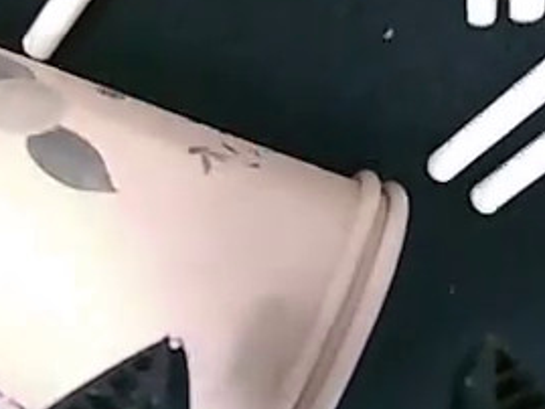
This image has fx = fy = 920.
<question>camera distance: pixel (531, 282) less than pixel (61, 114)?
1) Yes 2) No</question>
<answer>2</answer>
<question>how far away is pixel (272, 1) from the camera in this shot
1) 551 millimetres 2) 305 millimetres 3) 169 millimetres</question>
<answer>3</answer>
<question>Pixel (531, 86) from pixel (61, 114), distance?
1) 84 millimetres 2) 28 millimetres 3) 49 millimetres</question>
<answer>1</answer>
